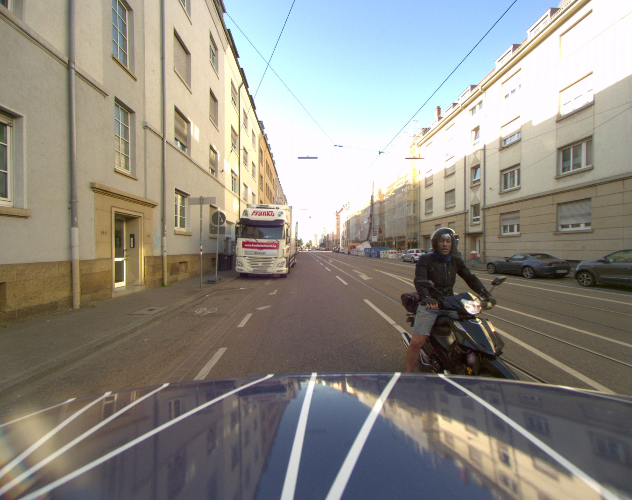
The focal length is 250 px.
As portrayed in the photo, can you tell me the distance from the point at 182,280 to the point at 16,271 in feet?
20.6

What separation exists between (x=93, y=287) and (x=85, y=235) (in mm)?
1304

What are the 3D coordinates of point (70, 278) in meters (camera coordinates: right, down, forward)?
(-5.39, 0.63, 5.39)

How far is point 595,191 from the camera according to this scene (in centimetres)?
1255

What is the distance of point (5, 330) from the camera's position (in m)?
4.29

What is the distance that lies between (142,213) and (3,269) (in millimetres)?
3994

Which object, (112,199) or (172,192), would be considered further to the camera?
(172,192)

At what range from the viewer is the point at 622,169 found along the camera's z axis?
11.5 meters

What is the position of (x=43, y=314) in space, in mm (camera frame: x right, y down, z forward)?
(-5484, 1293, 4937)

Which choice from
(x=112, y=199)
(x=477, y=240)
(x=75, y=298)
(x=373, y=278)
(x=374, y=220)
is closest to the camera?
(x=75, y=298)

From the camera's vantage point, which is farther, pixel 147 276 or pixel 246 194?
pixel 246 194

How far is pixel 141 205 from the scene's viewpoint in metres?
7.77

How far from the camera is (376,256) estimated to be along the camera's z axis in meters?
36.3

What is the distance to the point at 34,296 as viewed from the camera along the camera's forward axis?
4.75m

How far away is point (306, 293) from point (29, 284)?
22.0ft

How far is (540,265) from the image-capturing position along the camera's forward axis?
11.8 metres

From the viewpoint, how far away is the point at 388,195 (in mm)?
37436

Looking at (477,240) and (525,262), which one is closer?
(525,262)

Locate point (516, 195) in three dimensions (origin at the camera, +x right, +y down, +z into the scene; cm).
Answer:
(1390, -374, 1718)

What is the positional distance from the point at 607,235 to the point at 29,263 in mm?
20981

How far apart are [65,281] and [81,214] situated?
158cm

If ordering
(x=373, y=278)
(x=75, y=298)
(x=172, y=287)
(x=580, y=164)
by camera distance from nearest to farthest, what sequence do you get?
1. (x=75, y=298)
2. (x=172, y=287)
3. (x=373, y=278)
4. (x=580, y=164)

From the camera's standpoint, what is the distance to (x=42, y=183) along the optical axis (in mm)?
4919
